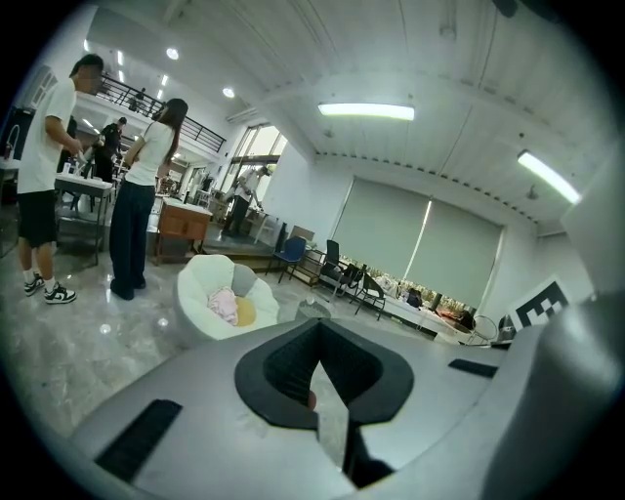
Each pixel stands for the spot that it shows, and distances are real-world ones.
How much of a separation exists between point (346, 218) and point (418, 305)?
231.4 cm

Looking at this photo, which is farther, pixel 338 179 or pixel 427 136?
pixel 338 179

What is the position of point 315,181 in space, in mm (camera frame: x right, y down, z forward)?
(24, -1661, 3411)

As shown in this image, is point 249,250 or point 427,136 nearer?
point 427,136

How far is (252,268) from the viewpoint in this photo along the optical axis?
230.2 cm

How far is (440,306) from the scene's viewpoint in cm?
234.8

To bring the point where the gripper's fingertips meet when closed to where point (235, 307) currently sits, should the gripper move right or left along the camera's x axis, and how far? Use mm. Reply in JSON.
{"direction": "left", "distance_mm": 573}

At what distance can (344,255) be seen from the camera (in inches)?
124.80

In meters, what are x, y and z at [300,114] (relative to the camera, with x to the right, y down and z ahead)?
(-0.256, -2.356, 2.050)

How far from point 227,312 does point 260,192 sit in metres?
4.590

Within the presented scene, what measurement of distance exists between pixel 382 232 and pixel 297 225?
192.8 centimetres

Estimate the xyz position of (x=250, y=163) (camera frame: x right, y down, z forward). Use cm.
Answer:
(-249.7, -332.5, 499.8)

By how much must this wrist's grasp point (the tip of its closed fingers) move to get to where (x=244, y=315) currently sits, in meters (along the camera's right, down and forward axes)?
(-0.538, 0.452, 0.888)

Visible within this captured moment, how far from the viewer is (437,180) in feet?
7.083

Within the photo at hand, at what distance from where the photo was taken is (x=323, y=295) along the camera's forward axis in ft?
8.369

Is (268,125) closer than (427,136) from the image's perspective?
No

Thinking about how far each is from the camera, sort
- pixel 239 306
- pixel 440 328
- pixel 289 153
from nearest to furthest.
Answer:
pixel 239 306 → pixel 440 328 → pixel 289 153

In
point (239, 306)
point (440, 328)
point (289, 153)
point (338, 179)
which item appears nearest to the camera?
point (239, 306)

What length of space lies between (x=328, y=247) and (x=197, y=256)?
1.911 m

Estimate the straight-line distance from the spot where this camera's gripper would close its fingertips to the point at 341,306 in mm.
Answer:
2438

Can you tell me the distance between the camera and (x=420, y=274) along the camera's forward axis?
250.0 centimetres

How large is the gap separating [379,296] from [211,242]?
9.352 feet

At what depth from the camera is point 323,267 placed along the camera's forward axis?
97.61 inches

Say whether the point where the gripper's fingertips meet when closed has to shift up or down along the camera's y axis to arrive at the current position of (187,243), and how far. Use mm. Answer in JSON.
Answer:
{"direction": "up", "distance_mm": 123}

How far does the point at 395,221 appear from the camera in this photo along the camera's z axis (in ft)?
9.102

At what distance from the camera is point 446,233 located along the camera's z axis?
91.60 inches

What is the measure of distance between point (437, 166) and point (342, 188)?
1959mm
